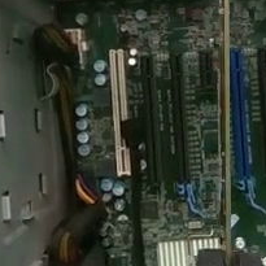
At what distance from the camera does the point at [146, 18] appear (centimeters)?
35.7
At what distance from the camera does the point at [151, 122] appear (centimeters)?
35.3
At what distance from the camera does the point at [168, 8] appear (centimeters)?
35.5
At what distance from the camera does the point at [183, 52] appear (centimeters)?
35.5
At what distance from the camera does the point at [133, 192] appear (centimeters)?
35.3
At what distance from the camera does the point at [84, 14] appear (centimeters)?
36.0
